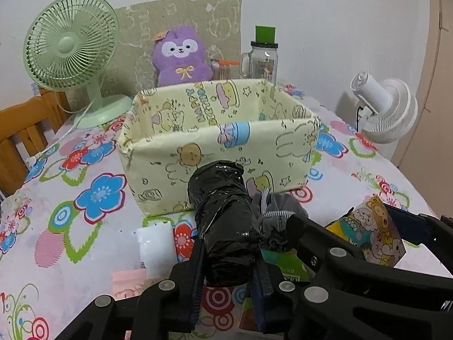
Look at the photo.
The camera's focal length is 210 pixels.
Which way would a fan aimed from the black plastic roll at the green fan push the air, left or right as seen by the camera?
A. right
B. left
Answer: B
Swinging the camera to the left, is the green fan lost from view later or earlier than the middle of the current shot?
A. earlier
B. later
Answer: B
If a fog effect that thickens with distance were added to this image, which of the black plastic roll or the green fan would stay more clearly visible?
A. the black plastic roll
B. the green fan
Answer: A
